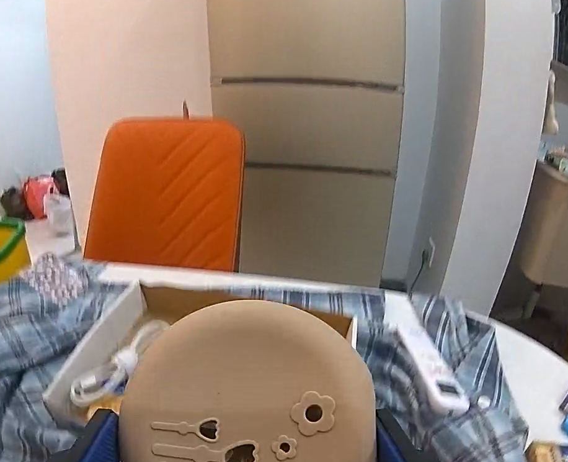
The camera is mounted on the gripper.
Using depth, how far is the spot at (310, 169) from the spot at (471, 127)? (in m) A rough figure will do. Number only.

0.53

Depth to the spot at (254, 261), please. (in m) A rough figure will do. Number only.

1.21

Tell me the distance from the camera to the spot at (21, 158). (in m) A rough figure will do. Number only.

2.68

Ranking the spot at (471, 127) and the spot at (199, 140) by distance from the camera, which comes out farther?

spot at (471, 127)

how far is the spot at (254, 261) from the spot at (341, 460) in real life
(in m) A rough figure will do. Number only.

1.13

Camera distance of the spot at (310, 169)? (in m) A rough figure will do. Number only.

1.07

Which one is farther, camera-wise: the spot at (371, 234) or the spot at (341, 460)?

spot at (371, 234)

